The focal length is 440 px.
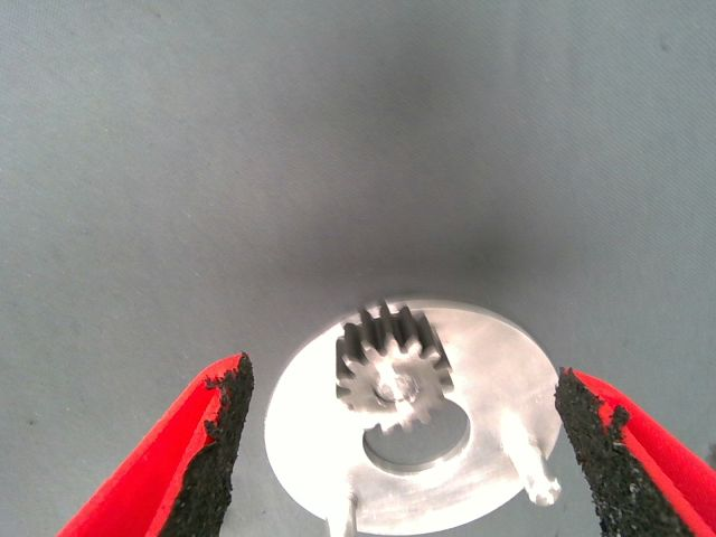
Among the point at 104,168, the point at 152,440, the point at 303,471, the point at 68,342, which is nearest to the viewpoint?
the point at 152,440

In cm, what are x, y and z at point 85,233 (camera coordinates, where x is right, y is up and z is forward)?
(-9.9, 1.4, 15.3)

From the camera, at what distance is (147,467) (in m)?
0.06

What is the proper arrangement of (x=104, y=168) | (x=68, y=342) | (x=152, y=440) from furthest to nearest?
(x=68, y=342), (x=104, y=168), (x=152, y=440)

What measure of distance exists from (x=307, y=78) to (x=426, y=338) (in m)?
0.09

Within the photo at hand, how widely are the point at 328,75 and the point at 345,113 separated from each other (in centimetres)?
1.3

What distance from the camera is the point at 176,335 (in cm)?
17.3

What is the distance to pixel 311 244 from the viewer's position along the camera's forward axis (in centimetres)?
16.2

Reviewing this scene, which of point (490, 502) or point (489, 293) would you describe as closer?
point (489, 293)

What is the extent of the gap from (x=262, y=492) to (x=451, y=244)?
15.4cm

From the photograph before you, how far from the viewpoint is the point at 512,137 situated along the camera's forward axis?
15.2 cm

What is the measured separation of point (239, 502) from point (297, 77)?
19.8cm

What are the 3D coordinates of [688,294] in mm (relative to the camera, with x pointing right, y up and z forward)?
(139, -9, 185)

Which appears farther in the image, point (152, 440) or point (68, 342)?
point (68, 342)

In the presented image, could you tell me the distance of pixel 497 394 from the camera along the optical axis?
0.624 ft

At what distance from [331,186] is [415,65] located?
0.05 metres

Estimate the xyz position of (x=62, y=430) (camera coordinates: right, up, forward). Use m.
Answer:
(-0.132, -0.068, 0.187)

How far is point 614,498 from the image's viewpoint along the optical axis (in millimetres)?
74

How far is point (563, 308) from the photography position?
0.18 m

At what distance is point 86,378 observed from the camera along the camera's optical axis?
177 mm

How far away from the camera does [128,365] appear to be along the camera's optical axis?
0.18m

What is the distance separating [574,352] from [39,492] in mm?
254

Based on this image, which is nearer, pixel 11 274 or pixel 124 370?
pixel 11 274
